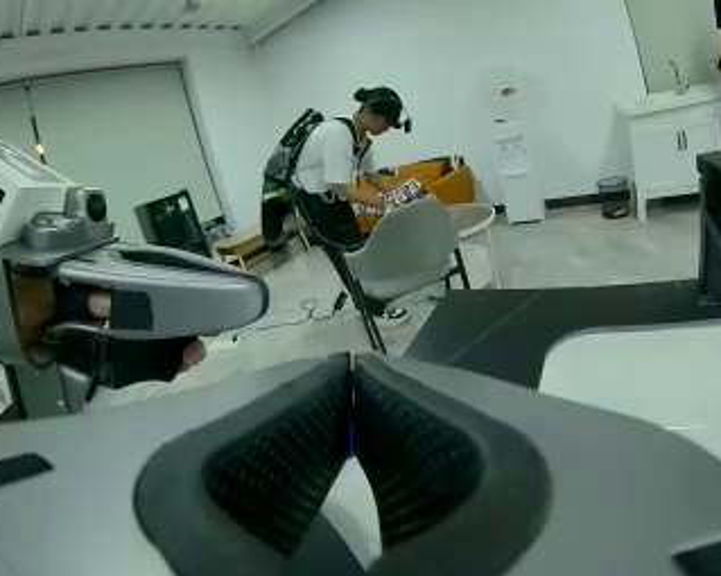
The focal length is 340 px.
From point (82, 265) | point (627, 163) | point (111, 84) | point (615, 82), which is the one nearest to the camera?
point (82, 265)

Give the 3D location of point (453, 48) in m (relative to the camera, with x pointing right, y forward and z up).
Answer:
(0.862, 2.471, 2.069)

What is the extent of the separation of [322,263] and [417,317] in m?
1.574

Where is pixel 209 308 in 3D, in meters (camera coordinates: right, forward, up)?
(-0.069, 0.153, -0.012)

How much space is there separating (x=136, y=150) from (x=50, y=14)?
1.629 m

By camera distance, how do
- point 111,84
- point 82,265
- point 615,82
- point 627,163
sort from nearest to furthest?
point 82,265
point 615,82
point 627,163
point 111,84

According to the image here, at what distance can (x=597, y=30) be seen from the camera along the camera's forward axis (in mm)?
1825

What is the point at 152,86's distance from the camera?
297.8 cm

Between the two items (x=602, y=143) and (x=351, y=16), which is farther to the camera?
(x=351, y=16)

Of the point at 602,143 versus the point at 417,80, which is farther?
the point at 417,80

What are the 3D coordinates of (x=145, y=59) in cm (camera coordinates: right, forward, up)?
(-235.4, 271.4, 230.2)

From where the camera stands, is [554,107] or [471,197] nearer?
[554,107]

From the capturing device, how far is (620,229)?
209.6cm

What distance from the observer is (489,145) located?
2.801 meters

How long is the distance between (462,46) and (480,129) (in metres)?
0.781

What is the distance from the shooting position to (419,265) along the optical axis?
139.2 cm

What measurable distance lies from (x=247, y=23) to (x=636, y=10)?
165.66 inches

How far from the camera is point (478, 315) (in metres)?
0.523

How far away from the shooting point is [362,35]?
2.801 meters

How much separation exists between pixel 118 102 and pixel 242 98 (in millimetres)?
1501

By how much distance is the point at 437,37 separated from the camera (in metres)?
2.480

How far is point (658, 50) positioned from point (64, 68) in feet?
17.418

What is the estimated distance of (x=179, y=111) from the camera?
3284 millimetres
